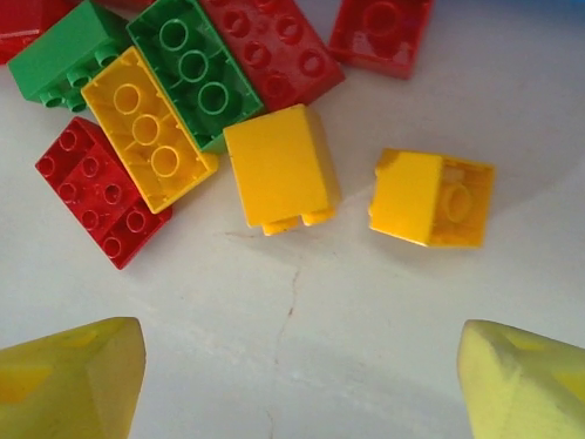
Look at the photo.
Input: Cropping in from just one edge, from which edge, top or bottom, would the yellow lego at (150, 140) survive longer than the red studded plastic brick at (283, 58)?
Output: top
Input: An arrow in the image starts at the red studded plastic brick at (283, 58) and ends at the yellow lego at (150, 140). Ignoring vertical movement, which way does it point, right or left?
Output: left
Input: Suppose the yellow lego at (150, 140) stays put and the gripper edges left from the camera's view. Does the gap between them shrink?
Output: yes
